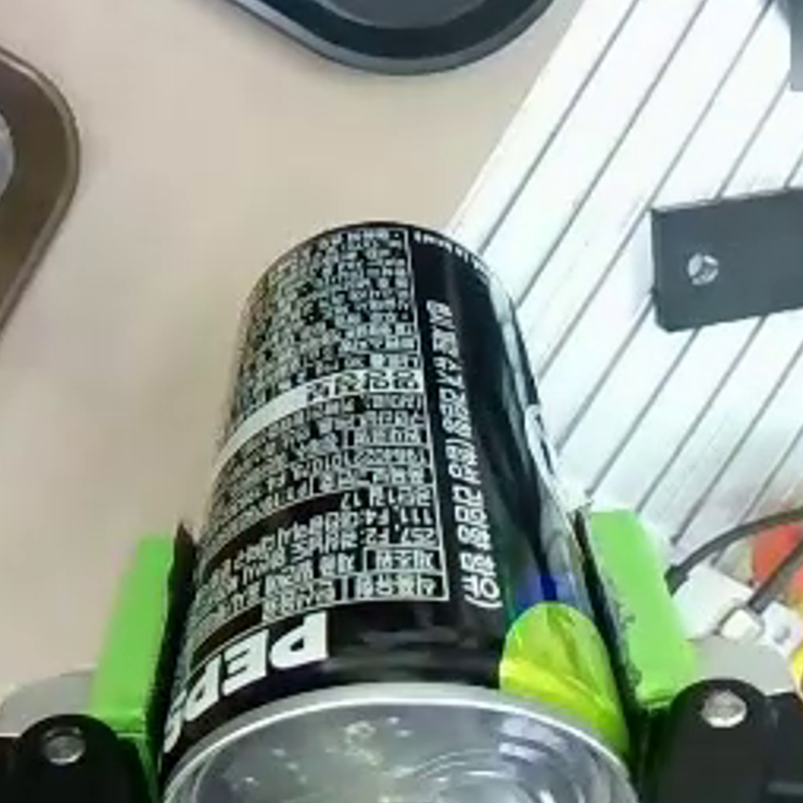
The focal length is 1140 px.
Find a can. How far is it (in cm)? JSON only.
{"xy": [396, 788], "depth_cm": 10.4}
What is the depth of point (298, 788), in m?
0.104
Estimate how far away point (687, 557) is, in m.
0.591
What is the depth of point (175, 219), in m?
0.365
